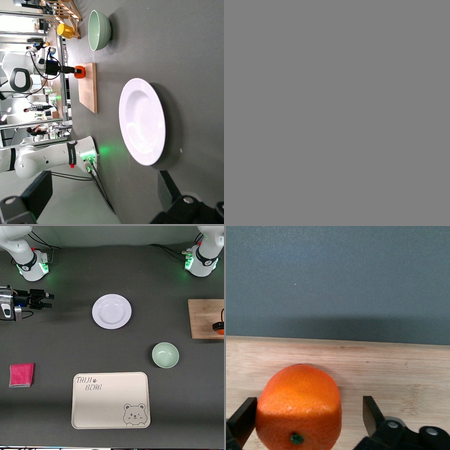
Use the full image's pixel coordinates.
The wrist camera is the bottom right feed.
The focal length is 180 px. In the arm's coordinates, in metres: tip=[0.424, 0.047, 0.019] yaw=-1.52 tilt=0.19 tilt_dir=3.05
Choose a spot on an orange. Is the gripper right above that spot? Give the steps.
Orange: pixel (298, 405)
Where the gripper would land: (311, 408)
Gap right in the image ≈ -0.005 m
Gap up in the image ≈ 0.028 m
Image right, in the arm's axes = (cos(yaw), sin(yaw)) = (cos(-1.52), sin(-1.52)) = (0.051, -0.999)
Image up, in the arm's axes = (-sin(yaw), cos(yaw)) = (0.999, 0.051)
Move = gap right * image right + gap up * image up = -0.005 * (0.051, -0.999) + 0.028 * (0.999, 0.051) = (0.028, 0.006) m
New position = tip + move = (0.424, 0.047) + (0.028, 0.006) = (0.452, 0.053) m
Length of the move = sqrt(0.028^2 + 0.006^2) = 0.029 m
Lined up (within 0.02 m)? 0.029 >= 0.02, so no
